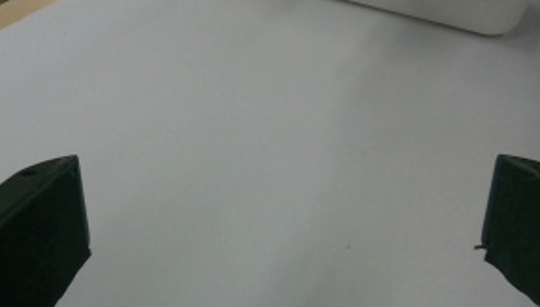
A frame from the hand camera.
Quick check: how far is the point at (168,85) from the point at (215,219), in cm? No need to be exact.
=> 12 cm.
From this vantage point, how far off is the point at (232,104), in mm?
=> 282 mm.
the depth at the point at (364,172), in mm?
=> 240 mm.
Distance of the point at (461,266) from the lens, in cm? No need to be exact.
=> 20 cm.
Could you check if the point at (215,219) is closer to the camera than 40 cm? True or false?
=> True.
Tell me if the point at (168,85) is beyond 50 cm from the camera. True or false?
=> False.
